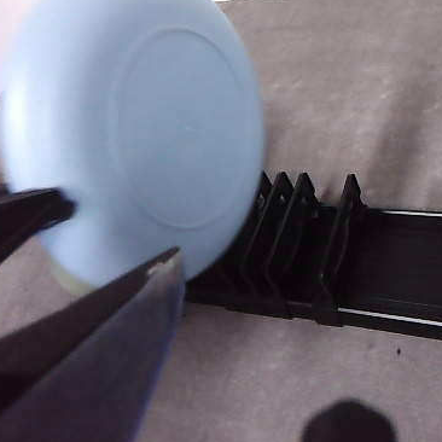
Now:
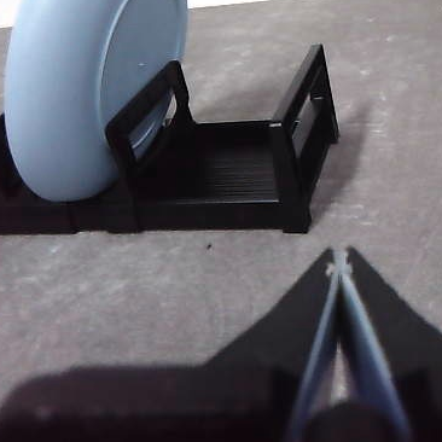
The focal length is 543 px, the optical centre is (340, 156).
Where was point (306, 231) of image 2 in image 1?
out of view
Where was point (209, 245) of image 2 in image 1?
[398, 350]
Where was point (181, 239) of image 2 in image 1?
[375, 339]
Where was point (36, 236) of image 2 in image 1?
[262, 316]
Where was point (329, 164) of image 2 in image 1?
out of view
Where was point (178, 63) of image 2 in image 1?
[353, 176]
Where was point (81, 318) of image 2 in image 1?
[319, 413]
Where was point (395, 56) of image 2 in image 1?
out of view
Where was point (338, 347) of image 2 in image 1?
on the gripper
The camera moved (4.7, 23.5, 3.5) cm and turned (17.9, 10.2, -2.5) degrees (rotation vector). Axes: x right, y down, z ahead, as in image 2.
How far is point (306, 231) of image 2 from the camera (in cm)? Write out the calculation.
Match in image 1: out of view, so can't triangulate
Depth ~ 33.9 cm
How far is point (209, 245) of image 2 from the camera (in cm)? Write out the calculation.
Match in image 1: (398, 350)
Lens distortion: small
With the camera's turn undone = (398, 350) rotated by (-17.9, -10.2, 2.5) degrees = (288, 574)
Shift in y = 574 - 245 = 329 px
Pixels from centre = 574 - 156 = 418 px
Depth = (focal length * move down - pixels from centre * move ahead) / shift = (543 * 23.5 - 418 * 3.5) / 329 = (12760.5 - 1463) / 329 = 11297.5 / 329 = 34.3 cm
